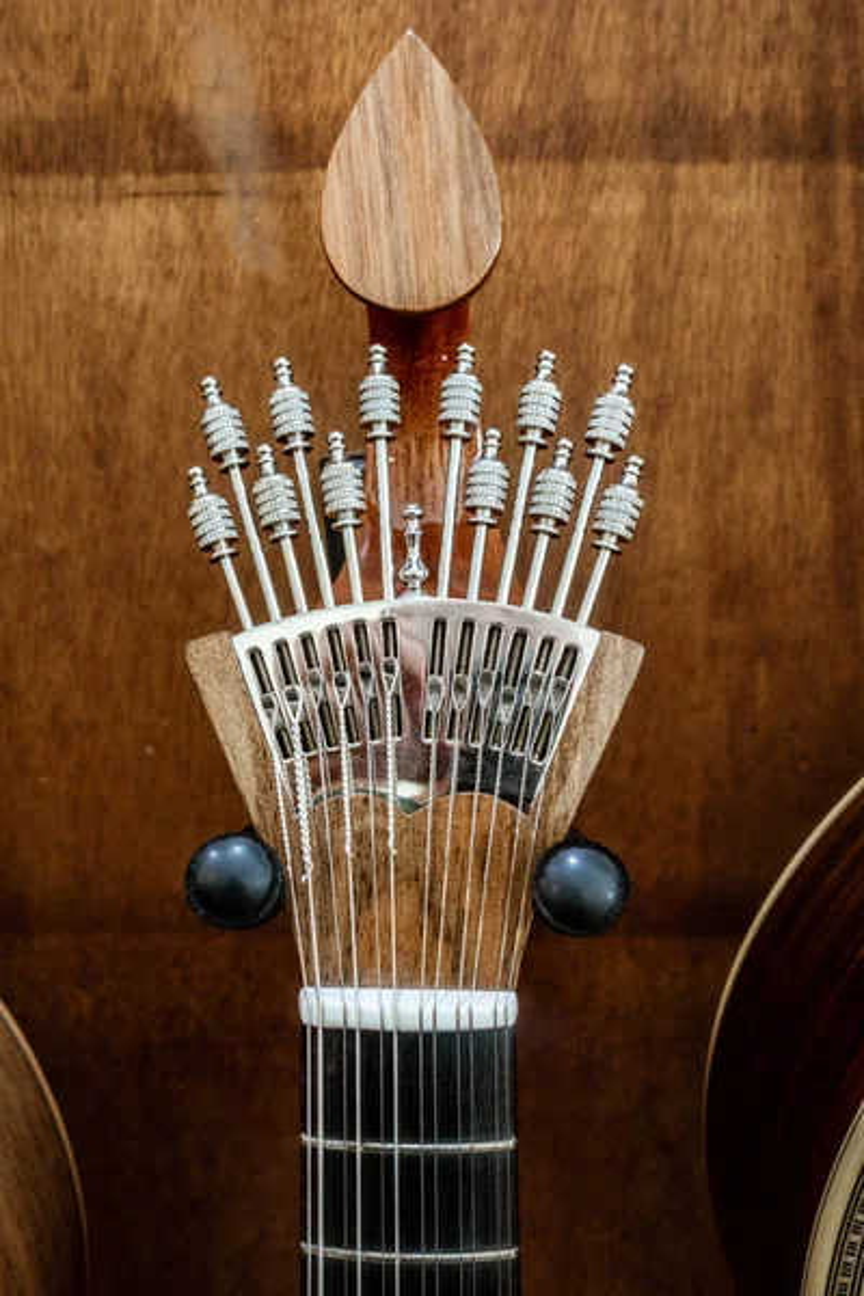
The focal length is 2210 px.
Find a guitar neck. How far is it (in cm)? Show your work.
Location: (409, 1143)
Opposite edges: (407, 992), (413, 1294)
Apparent span = √((413 − 407)² + (1294 − 992)²) = 302 px
True span ≈ 6.7 cm
Distance = focal length × true span / apparent span = 2210 × 6.7 / 302 = 49.0 cm
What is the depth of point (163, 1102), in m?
0.633
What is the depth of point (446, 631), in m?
0.494
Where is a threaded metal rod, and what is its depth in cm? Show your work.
Location: (381, 435)
Opposite edges: (376, 342), (387, 601)
Apparent span = √((387 − 376)² + (601 − 342)²) = 259 px
True span ≈ 5.8 cm
Distance = focal length × true span / apparent span = 2210 × 5.8 / 259 = 49.5 cm
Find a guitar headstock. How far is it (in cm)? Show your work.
Location: (428, 616)
Opposite edges: (409, 986), (415, 39)
Apparent span = √((415 − 409)² + (986 − 39)²) = 947 px
True span ≈ 21.3 cm
Distance = focal length × true span / apparent span = 2210 × 21.3 / 947 = 49.7 cm
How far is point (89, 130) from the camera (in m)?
0.635
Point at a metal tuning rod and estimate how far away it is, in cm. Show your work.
Location: (601, 454)
Opposite edges: (556, 614), (627, 366)
Apparent span = √((627 − 556)² + (614 − 366)²) = 258 px
True span ≈ 5.8 cm
Distance = focal length × true span / apparent span = 2210 × 5.8 / 258 = 49.7 cm
